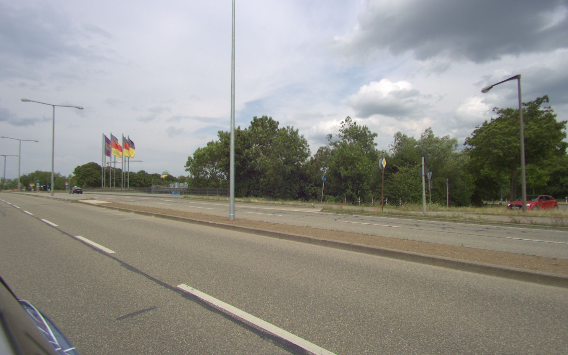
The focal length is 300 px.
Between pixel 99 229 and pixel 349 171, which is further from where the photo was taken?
pixel 349 171

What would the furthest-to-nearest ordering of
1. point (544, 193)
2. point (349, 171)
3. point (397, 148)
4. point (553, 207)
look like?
point (544, 193), point (397, 148), point (349, 171), point (553, 207)

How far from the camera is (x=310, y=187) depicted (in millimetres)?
32621

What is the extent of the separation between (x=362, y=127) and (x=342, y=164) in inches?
678

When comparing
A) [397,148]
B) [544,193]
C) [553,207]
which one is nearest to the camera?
[553,207]

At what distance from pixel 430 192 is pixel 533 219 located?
1900 cm

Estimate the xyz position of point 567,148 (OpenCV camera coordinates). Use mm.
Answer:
(40015, -3814, 41026)

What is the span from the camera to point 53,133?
33.5 metres

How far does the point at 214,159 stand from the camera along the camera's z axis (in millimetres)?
39484

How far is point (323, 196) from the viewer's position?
31461 millimetres

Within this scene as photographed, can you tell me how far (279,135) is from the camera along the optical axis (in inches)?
1335

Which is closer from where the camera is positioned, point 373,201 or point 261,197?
point 373,201

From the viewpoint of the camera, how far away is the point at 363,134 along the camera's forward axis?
45129 mm

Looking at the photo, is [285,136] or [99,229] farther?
[285,136]

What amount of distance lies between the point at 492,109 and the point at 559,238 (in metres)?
27.1

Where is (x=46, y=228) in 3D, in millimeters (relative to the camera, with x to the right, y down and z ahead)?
(-7617, 1654, 9618)

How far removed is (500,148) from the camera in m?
26.8

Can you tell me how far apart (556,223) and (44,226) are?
1850cm

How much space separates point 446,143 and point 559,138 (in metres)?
9.28

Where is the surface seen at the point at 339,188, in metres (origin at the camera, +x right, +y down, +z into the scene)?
(6.52, 1.24, 31.92)

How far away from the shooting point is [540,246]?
6911 mm

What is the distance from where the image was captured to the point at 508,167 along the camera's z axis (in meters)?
28.6

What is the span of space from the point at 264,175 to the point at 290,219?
28528mm
